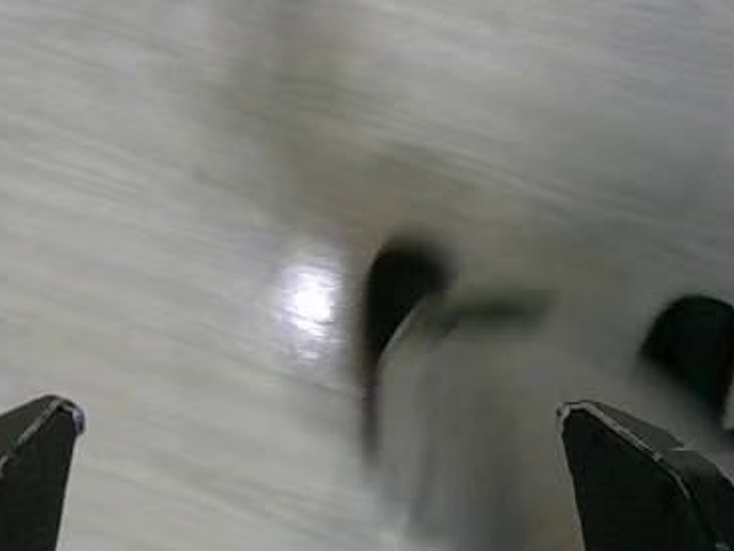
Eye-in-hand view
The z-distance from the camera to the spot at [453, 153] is 590 millimetres.
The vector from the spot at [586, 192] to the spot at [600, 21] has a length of 116 millimetres.
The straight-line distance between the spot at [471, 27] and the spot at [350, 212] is 151 millimetres.
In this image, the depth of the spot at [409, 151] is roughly 589 millimetres.
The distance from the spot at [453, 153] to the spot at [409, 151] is 31 millimetres.
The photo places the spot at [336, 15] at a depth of 578 millimetres.
